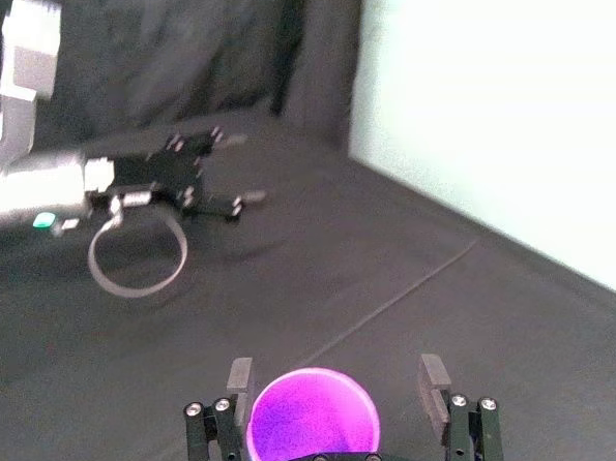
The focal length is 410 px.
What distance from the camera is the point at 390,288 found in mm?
429

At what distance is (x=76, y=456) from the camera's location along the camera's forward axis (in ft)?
0.930

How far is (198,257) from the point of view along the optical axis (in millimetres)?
467

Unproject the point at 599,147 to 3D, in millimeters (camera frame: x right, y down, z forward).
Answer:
(451, -129, 623)

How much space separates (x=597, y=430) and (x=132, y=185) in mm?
421

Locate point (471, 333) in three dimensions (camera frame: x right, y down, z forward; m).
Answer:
(0.154, 0.097, 0.381)

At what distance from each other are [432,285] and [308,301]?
0.135 meters

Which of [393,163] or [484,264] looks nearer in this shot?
[484,264]

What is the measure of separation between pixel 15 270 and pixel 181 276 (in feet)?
0.603

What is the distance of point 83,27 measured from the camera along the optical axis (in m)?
0.659

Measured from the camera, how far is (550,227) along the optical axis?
730 millimetres

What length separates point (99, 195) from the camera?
1.124ft

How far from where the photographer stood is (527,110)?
2.274 feet

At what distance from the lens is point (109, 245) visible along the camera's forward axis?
0.481 meters

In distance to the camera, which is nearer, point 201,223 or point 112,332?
point 112,332

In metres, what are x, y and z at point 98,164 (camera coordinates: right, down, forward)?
(-0.182, -0.057, 0.356)

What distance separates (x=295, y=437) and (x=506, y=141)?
0.689 m

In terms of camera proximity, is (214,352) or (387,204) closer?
(214,352)

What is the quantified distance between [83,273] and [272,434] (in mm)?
315

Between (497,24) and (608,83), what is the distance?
0.203 metres

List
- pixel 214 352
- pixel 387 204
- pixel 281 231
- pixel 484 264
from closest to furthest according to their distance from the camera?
pixel 214 352 → pixel 484 264 → pixel 281 231 → pixel 387 204

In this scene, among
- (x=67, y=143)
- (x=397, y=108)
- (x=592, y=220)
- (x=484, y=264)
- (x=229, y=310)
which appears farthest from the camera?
(x=397, y=108)

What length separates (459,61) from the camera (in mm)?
765
